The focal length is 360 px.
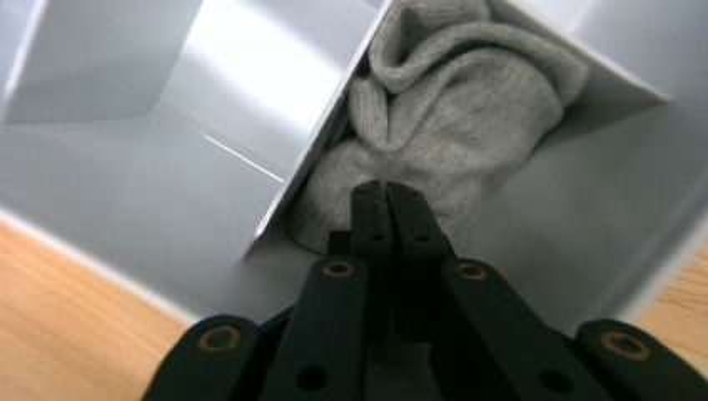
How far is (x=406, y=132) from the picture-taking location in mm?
95

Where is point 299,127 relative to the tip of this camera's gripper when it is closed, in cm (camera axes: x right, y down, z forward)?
(-2.8, -3.3, 1.9)

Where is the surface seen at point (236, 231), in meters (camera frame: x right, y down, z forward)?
(-0.031, 0.008, 0.096)

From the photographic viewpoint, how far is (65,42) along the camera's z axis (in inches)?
3.29

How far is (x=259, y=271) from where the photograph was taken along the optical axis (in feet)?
0.271

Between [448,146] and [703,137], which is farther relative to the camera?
[448,146]

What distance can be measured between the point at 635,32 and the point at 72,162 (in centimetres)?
14.5

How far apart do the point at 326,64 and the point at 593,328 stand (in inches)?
4.28

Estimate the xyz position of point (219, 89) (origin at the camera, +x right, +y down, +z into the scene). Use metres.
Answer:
(-0.048, -0.040, 0.129)

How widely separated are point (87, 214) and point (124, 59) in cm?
5.7

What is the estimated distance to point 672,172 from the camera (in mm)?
65

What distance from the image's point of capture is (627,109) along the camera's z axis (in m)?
0.084

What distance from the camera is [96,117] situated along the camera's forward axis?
105 millimetres

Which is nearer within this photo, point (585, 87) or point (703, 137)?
point (703, 137)

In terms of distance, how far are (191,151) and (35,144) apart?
0.143ft

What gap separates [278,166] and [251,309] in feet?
0.237

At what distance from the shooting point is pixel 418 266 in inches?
2.64

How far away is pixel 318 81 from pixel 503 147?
6.8 cm

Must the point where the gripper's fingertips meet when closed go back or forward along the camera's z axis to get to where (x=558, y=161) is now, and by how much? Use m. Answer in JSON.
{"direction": "back", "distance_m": 0.020}

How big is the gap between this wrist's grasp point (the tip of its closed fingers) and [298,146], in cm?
4.4

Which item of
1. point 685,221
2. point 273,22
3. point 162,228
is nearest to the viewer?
point 685,221

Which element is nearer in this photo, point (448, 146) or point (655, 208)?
point (655, 208)

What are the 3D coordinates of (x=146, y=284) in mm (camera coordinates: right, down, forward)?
(-35, 14, 61)

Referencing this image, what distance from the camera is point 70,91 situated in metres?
0.092

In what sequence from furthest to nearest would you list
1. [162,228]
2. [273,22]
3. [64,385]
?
[64,385]
[273,22]
[162,228]

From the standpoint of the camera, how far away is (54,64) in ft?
0.274

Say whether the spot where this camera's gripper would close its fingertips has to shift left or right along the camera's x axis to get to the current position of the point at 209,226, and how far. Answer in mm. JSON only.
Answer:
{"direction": "left", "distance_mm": 45}
